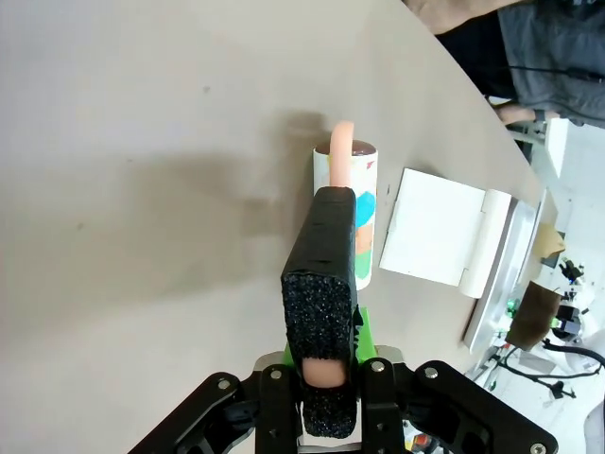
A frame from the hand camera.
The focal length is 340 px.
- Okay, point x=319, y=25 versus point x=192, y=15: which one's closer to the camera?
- point x=192, y=15
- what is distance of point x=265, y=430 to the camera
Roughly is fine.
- about 8 cm
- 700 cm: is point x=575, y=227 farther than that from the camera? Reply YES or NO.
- NO
